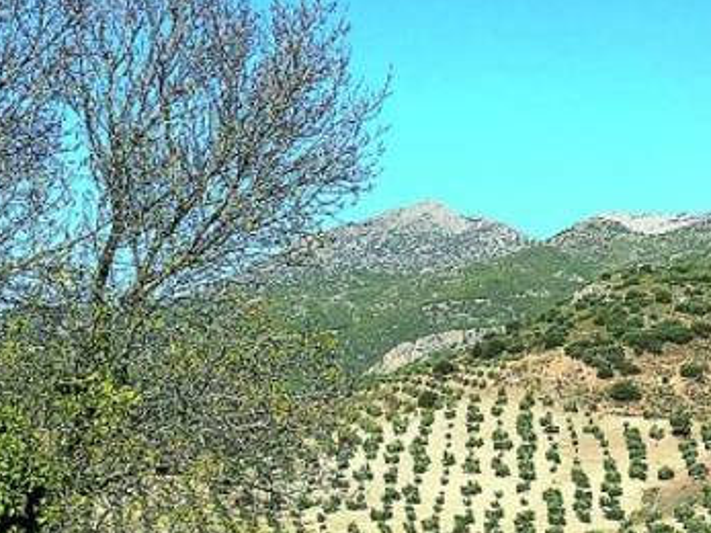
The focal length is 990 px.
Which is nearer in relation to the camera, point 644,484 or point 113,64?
point 113,64

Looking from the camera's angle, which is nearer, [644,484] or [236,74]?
[236,74]

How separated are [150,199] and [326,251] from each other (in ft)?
10.0

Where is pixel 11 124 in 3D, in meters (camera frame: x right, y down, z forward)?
(-4.69, -1.95, 13.93)

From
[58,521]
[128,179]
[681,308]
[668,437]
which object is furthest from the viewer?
[681,308]

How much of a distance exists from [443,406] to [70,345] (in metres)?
45.1

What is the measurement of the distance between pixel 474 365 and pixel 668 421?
50.0 ft

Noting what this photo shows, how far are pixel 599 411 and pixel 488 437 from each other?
764cm

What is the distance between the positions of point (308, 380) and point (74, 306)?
10.8 ft

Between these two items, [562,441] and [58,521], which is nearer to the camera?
[58,521]

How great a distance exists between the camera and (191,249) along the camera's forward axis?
1458 cm

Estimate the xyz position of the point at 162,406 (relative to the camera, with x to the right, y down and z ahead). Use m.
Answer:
(-2.50, 1.84, 13.21)

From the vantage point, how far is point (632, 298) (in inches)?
2791

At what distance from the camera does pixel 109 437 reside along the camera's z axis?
12408 millimetres

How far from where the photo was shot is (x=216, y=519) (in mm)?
13155

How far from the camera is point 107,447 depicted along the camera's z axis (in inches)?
486

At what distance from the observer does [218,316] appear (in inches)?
558

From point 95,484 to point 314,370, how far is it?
333cm

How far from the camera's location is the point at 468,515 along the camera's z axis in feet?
134

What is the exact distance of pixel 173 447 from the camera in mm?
12873

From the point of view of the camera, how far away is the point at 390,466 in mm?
48157

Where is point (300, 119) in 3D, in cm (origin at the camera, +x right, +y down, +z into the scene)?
(-83, -224, 1519)

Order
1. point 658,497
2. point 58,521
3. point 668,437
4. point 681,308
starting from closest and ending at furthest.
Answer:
point 58,521
point 658,497
point 668,437
point 681,308
